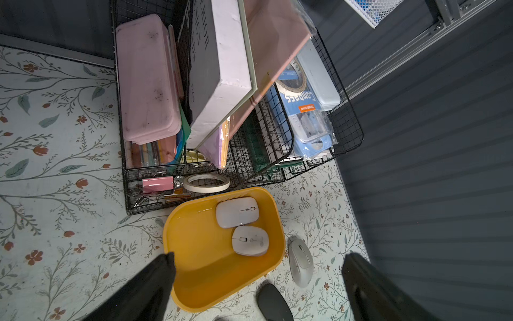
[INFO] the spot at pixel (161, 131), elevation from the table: 0.128 metres
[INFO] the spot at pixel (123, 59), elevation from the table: 0.112 metres
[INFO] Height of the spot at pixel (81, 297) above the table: 0.000 metres
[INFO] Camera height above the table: 0.400 metres
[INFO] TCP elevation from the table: 0.309 metres
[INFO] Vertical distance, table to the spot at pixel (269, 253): 0.044 metres
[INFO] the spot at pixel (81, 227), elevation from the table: 0.000 metres
